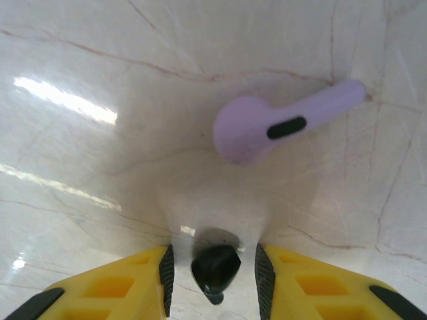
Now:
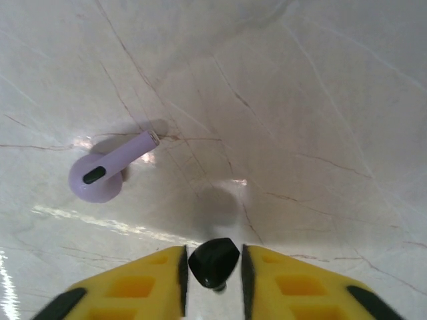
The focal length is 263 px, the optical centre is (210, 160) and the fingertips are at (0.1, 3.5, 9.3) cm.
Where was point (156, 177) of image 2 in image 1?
[309, 144]
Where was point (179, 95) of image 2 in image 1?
[416, 38]
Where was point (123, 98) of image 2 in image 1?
[337, 23]
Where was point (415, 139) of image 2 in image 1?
out of view
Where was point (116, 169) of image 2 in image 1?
[313, 125]
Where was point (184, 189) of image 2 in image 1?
[334, 166]
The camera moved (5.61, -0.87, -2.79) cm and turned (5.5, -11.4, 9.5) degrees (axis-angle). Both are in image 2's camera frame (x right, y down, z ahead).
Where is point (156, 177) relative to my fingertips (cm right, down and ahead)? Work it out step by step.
In image 1: (309, 144)
Lens distortion: small
Without the rotation = (309, 144) rotated by (-5.5, 11.4, -9.5) degrees = (371, 147)
Disparity in x = 371 - 156 = 215 px
Pixels from centre = 371 - 210 = 161 px
Depth = (focal length × move right - pixels from centre × move ahead) / disparity = (263 × 5.61 - 161 × (-2.79)) / 215 = (1475.43 - (-449.19)) / 215 = 1924.62 / 215 = 9.0 cm
Right of the camera = (x - centre x) × depth / focal length = (156 - 210) × 9.0 / 263 = -1.8 cm
Down from the camera = (y - centre y) × depth / focal length = (177 - 160) × 9.0 / 263 = 0.6 cm
Offset = (right, down, depth) - fingertips = (-1.8, 0.6, 9.0) - (0.1, 3.5, 9.3) = (-1.9, -2.9, -0.3) cm
If I closed now, would that point be between the fingertips? no
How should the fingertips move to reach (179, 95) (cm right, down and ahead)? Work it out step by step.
In image 1: (416, 38)
Lens distortion: small
Without the rotation = (416, 38) rotated by (-5.5, 11.4, -9.5) degrees = (476, 7)
Disparity in x = 476 - 179 = 297 px
Pixels from centre = 476 - 210 = 266 px
Depth = (focal length × move right - pixels from centre × move ahead) / disparity = (263 × 5.61 - 266 × (-2.79)) / 297 = (1475.43 - (-742.14)) / 297 = 2217.57 / 297 = 7.5 cm
Right of the camera = (x - centre x) × depth / focal length = (179 - 210) × 7.5 / 263 = -0.9 cm
Down from the camera = (y - centre y) × depth / focal length = (95 - 160) × 7.5 / 263 = -1.9 cm
Offset = (right, down, depth) - fingertips = (-0.9, -1.9, 7.5) - (0.1, 3.5, 9.3) = (-1.0, -5.4, -1.8) cm
If I closed now, would that point be between the fingertips? no
